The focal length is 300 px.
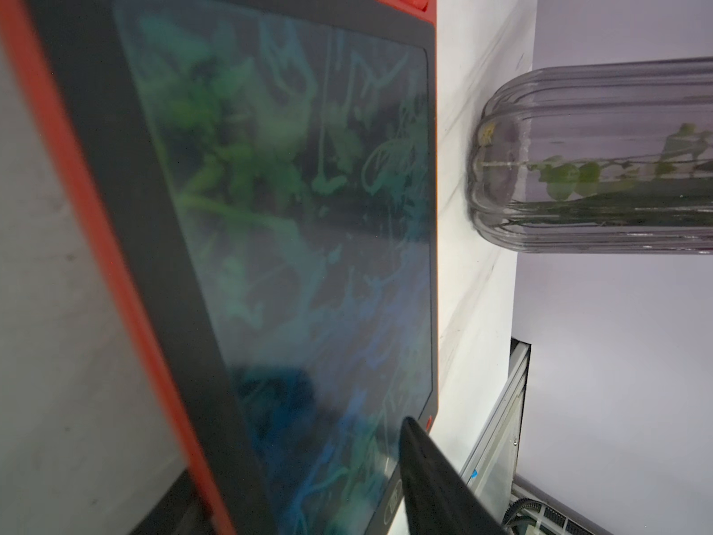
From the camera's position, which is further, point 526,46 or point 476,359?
point 476,359

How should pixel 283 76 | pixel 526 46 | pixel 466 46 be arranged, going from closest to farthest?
pixel 283 76, pixel 466 46, pixel 526 46

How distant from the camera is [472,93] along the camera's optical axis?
176 mm

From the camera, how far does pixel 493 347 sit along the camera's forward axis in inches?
12.16

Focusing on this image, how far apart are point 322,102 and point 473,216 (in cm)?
15.6

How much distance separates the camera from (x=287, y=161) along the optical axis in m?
0.066

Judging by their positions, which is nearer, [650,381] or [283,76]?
[283,76]

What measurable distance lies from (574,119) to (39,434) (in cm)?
24.3

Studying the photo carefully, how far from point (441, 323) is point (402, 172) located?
0.367ft

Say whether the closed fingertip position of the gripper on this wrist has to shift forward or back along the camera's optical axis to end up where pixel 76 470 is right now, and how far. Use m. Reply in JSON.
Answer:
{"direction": "back", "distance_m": 0.033}

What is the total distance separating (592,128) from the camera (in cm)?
17.3

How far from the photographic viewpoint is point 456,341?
0.230 m

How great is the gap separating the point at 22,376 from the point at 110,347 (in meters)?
0.015

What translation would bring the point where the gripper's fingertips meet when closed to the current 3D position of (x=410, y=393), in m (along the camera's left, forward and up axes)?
(-0.039, 0.076, -0.016)

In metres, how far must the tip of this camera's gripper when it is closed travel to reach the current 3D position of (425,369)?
0.104

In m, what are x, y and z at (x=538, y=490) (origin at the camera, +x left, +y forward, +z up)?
(-0.298, 0.537, -0.345)

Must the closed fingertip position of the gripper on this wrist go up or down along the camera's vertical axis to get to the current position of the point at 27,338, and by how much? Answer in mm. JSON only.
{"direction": "up", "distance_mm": 36}

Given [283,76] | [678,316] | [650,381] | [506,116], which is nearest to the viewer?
[283,76]

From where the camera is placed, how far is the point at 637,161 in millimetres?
168

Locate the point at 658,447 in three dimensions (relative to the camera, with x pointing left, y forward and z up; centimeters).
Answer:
(-34.3, 38.5, -19.3)

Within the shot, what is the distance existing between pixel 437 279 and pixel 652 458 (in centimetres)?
42.0

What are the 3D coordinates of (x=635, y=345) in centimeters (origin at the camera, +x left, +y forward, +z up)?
(-29.4, 35.4, -7.8)

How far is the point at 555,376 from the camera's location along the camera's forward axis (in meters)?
0.429

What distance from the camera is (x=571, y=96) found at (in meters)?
0.173

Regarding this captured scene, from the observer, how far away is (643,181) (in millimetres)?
168

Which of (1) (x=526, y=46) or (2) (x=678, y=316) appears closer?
(1) (x=526, y=46)

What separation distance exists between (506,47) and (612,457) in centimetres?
48.5
